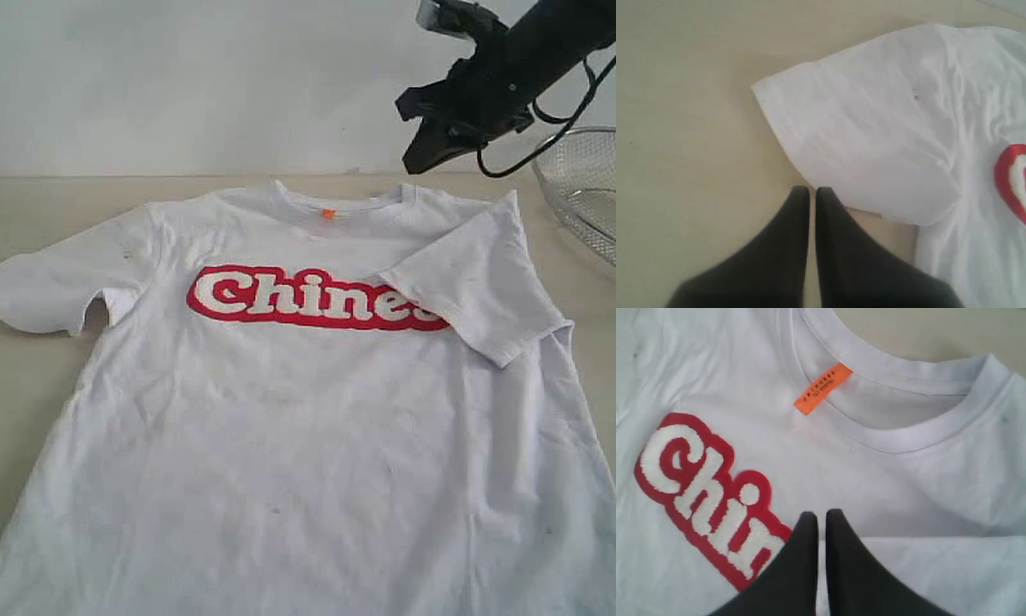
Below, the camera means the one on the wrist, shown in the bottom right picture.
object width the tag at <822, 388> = 1.5 cm
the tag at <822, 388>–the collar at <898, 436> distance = 6.8 cm
